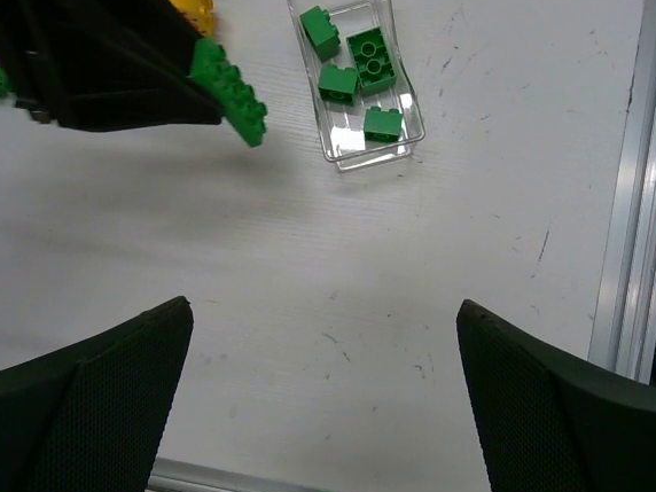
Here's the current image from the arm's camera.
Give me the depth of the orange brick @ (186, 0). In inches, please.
About 15.0 in.

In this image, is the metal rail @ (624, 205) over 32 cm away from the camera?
Yes.

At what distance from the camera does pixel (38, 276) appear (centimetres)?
About 44.6 cm.

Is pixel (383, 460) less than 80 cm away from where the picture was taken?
Yes.

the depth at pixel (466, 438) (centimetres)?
About 39.9 cm.

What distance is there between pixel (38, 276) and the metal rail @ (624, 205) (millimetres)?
About 559 mm.

